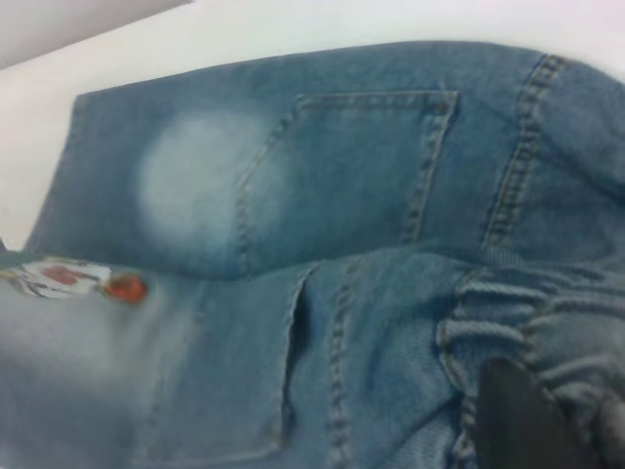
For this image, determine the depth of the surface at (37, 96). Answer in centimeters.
59.2 cm

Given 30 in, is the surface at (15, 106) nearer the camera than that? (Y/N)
Y

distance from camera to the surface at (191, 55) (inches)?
17.7 in

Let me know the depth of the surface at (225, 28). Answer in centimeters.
43.4 cm

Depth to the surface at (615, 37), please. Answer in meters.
0.256 m

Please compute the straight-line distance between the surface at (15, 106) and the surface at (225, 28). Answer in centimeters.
30.6 cm

